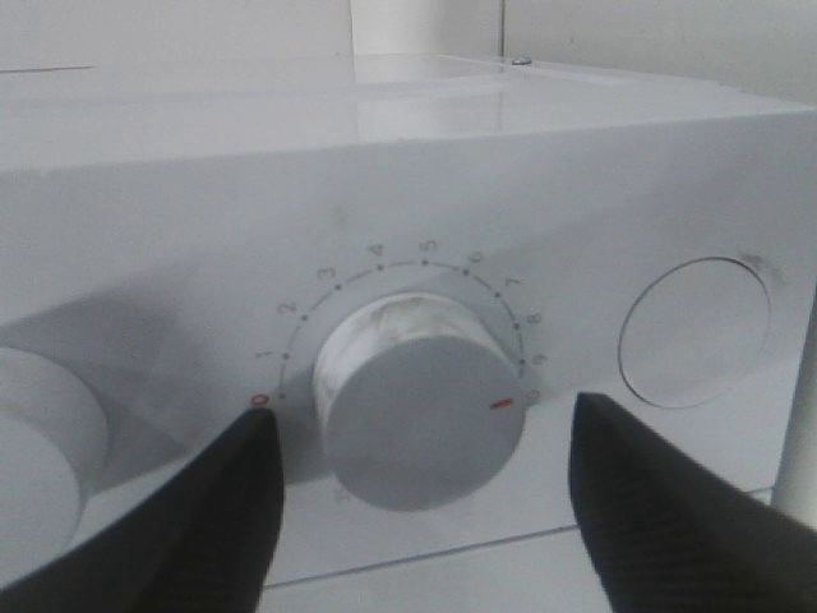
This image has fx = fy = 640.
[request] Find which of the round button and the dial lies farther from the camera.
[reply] round button
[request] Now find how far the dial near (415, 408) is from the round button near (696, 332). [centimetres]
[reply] 6.5
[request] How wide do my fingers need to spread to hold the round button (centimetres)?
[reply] 3.5
